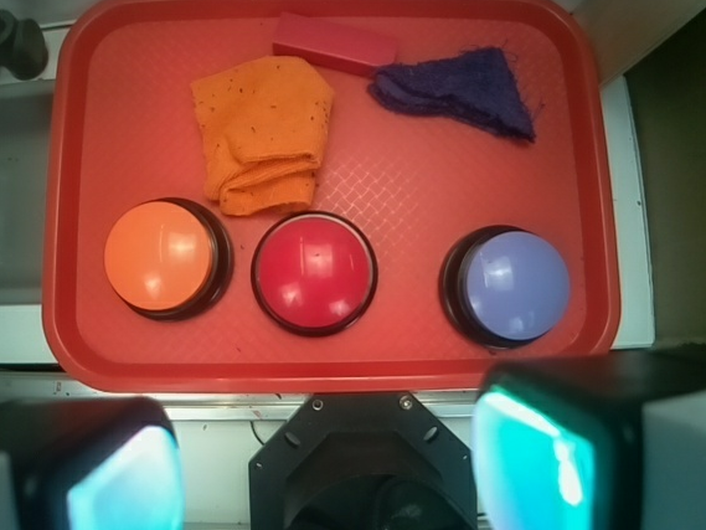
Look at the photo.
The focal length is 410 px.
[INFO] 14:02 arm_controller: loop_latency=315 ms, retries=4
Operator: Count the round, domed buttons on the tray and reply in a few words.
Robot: Three domed buttons.
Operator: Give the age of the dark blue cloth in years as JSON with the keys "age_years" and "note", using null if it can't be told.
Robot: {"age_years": null, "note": "The cloth's age can't be told from the photo."}
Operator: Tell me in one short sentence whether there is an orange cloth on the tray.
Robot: Yes, there is an orange cloth on the tray.
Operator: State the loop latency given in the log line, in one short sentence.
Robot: The loop latency in the log line is 315 ms.
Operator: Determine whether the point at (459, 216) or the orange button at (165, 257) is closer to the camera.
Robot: Of the point at (459, 216) and the orange button at (165, 257), the lower depth value goes to the orange button at (165, 257).
